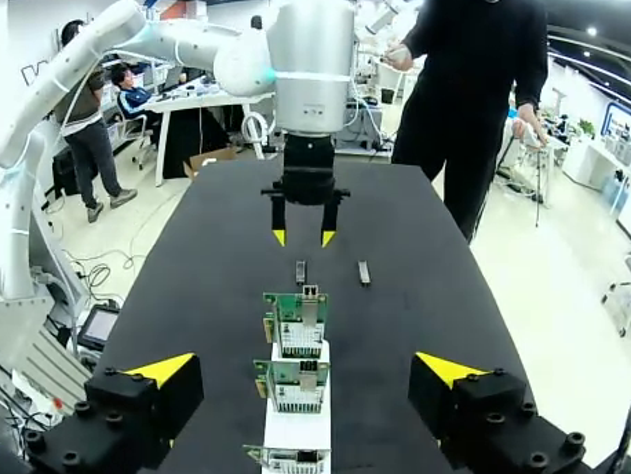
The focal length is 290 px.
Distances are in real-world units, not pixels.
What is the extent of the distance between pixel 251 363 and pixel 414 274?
12.41 inches

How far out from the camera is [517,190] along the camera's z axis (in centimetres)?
254.9

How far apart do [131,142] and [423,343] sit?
164.45 inches

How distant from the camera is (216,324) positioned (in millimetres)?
418

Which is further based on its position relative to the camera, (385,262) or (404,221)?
(404,221)

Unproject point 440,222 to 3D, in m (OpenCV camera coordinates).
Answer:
(0.285, -0.036, 0.626)

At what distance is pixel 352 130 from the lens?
2.517 meters

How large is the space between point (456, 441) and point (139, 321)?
49.0 cm

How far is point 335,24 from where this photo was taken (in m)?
0.278

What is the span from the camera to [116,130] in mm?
2840

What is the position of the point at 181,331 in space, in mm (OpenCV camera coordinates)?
(-210, 144, 403)

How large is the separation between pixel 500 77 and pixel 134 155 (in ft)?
11.623

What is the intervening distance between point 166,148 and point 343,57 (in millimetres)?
2373

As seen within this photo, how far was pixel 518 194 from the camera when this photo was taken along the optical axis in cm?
248.0

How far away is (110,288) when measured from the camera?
1400 millimetres

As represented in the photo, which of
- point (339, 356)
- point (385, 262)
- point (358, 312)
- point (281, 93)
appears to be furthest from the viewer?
point (385, 262)

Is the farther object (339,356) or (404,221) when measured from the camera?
(404,221)

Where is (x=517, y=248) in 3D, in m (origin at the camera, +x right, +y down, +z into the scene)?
(1.523, 0.062, 1.820)

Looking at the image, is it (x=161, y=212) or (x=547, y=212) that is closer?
(x=161, y=212)

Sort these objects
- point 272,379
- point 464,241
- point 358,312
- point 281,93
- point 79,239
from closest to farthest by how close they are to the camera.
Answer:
point 272,379 < point 281,93 < point 358,312 < point 464,241 < point 79,239

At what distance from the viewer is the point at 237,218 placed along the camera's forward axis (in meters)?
0.627

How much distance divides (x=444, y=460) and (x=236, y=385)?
28.8cm

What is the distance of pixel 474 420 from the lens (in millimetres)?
57
